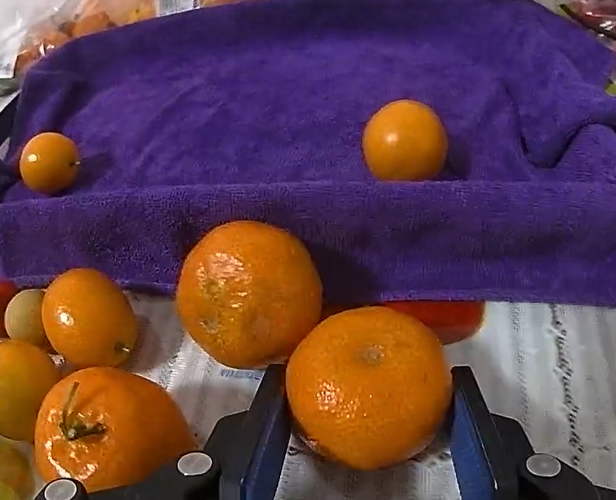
<question>Less than 500 mm from the camera: is that where the spot at <440, 85> is? Return JSON.</question>
<answer>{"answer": true}</answer>
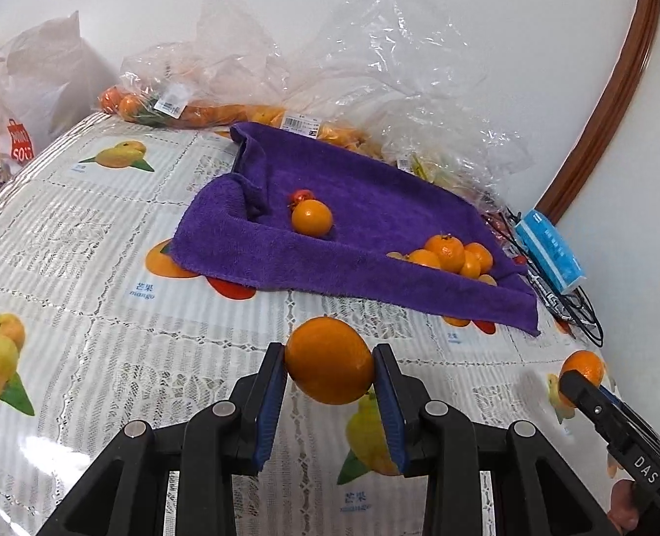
<question>Less than 600 mm from the camera: is that where the spot at <518, 285> is? Return JSON.</question>
<answer>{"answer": true}</answer>
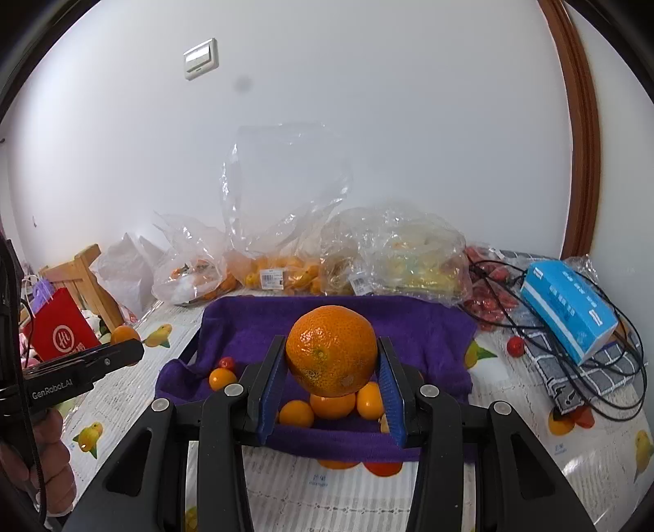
<question>Less than 100 mm from the camera: is that where the spot at <319, 410> is? Return JSON.</question>
<answer>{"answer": false}</answer>
